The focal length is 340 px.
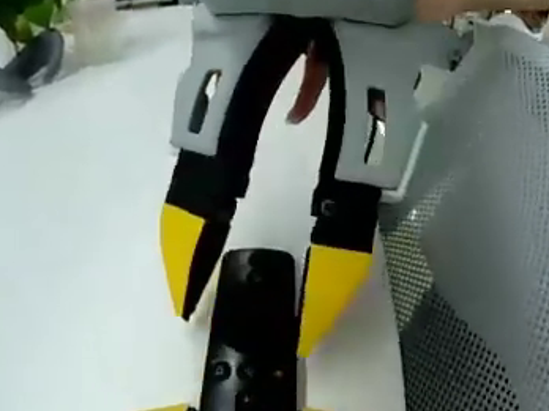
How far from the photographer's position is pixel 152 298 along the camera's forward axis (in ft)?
0.501

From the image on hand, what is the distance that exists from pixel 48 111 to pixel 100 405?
36.2 cm

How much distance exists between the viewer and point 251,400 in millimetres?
104

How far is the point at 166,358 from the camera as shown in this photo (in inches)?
5.10

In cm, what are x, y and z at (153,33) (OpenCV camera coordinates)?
(-27.4, -41.6, 67.9)

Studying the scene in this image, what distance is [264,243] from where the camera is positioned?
189mm

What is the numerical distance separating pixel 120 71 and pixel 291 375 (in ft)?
1.567

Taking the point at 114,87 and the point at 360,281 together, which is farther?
the point at 114,87

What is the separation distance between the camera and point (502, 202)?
0.157m

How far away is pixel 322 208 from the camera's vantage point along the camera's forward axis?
0.112 m

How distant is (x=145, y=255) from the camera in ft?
0.568

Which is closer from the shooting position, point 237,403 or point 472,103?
point 237,403

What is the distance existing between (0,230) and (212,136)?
18.1 centimetres

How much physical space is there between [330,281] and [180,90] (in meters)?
0.092

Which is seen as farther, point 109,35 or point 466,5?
point 109,35

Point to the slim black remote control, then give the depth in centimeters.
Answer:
(250, 389), 10.8 centimeters

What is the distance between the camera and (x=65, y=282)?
15.2 centimetres

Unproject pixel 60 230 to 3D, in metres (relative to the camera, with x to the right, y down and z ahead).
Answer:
(-0.136, 0.013, 0.182)
